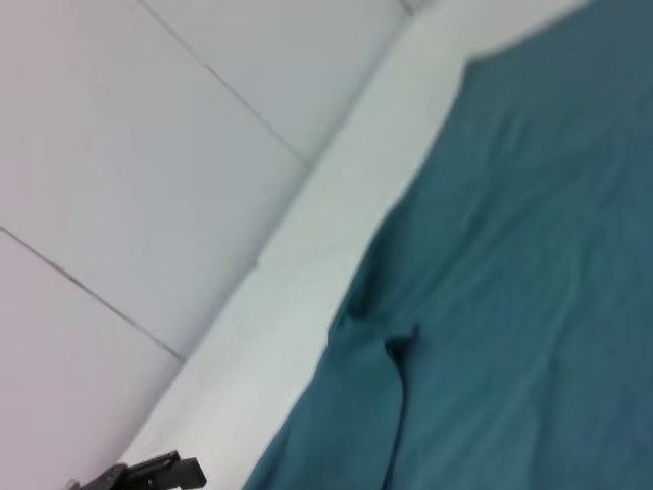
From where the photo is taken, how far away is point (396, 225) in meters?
0.661

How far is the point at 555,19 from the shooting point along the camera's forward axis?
2.332 feet

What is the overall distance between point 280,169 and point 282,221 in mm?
100

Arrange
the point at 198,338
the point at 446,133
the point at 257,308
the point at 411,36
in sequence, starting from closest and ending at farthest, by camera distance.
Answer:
the point at 446,133 < the point at 257,308 < the point at 198,338 < the point at 411,36

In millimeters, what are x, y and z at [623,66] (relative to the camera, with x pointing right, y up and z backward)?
(253, 157, -542)

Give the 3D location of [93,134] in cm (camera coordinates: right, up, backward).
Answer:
(-34.2, 16.2, -89.2)

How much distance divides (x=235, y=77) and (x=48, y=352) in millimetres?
508

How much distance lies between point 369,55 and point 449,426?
2.899ft

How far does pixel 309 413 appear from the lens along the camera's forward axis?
0.545 metres

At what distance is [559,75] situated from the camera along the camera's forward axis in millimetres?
617

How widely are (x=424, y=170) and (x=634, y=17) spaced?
0.250 m

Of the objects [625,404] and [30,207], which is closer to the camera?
[625,404]

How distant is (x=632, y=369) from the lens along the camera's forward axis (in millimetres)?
343

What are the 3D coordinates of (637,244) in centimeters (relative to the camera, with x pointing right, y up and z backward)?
(19.6, 0.2, -40.0)

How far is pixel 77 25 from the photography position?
2.917 ft

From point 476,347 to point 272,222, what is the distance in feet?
2.067

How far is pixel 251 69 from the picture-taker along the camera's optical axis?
3.389 feet

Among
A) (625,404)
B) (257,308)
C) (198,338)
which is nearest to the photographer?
(625,404)

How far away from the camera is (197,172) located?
971 mm

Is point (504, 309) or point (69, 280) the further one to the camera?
point (69, 280)

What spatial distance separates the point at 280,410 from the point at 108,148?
50.5 cm

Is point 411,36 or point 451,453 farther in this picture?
point 411,36

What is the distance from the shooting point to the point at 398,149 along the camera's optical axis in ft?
2.694
